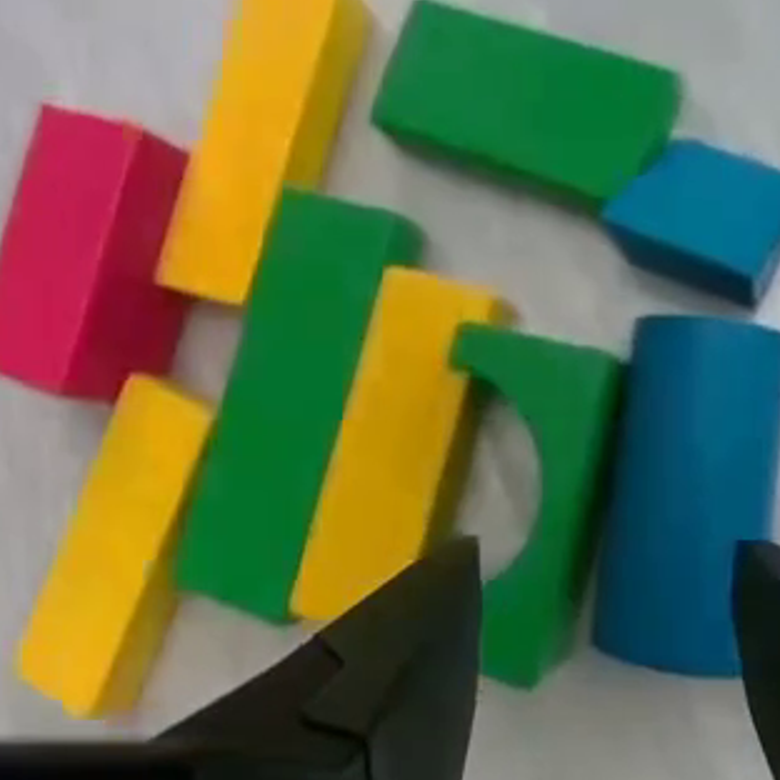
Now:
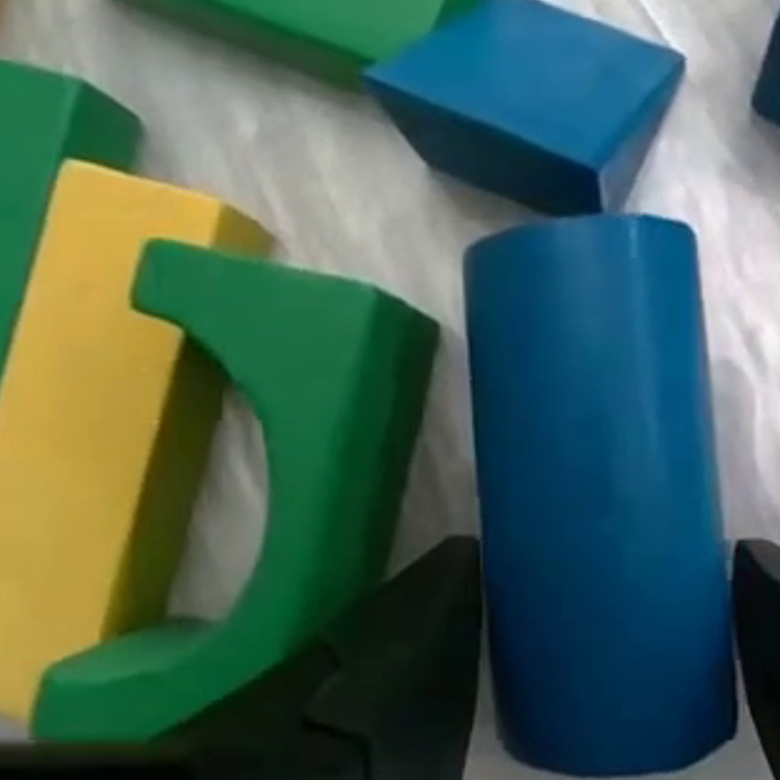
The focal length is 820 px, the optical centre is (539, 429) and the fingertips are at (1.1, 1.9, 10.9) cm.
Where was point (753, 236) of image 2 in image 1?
out of view
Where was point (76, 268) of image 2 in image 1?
[395, 339]
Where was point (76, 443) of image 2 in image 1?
[395, 455]
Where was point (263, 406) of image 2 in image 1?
[539, 434]
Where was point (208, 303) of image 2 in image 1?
[498, 364]
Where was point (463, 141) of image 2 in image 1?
[658, 253]
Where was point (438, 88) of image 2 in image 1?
[645, 221]
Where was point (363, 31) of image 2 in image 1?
[589, 176]
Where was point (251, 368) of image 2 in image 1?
[530, 409]
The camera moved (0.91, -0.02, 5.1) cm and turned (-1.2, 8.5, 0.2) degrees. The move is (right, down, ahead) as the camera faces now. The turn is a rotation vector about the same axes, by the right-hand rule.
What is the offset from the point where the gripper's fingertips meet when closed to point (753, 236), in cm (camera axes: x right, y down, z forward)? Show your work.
In image 1: out of view, so can't triangulate
Depth ≈ 11.6 cm
Right of the camera = (x − centre x) × depth / focal length = (753 − 539) × 11.6 / 820 = 3.0 cm
Down from the camera = (y − centre y) × depth / focal length = (236 − 429) × 11.6 / 820 = -2.7 cm
From the fingertips = (right, down, depth) − fingertips = (3.0, -2.7, 11.6) − (1.1, 1.9, 10.9) = (1.9, -4.6, 0.7) cm
Between the fingers? no
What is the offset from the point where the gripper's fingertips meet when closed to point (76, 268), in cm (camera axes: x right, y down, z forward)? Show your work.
In image 1: (395, 339)
Lens distortion: small
Corrected for the turn = (395, 339) rotated by (1.2, -8.5, -0.2) degrees = (264, 318)
Disparity in x = 264 − 76 = 188 px
Pixels from centre = 264 − 539 = -275 px
Depth = (focal length × move right − pixels from centre × move ahead) / disparity = (820 × 0.91 − (-275) × 5.1) / 188 = (746.2 − (-1402.5)) / 188 = 2148.7 / 188 = 11.4 cm
Right of the camera = (x − centre x) × depth / focal length = (76 − 539) × 11.4 / 820 = -6.4 cm
Down from the camera = (y − centre y) × depth / focal length = (268 − 429) × 11.4 / 820 = -2.2 cm
From the fingertips = (right, down, depth) − fingertips = (-6.4, -2.2, 11.4) − (1.1, 1.9, 10.9) = (-7.5, -4.1, 0.5) cm
Between the fingers? no
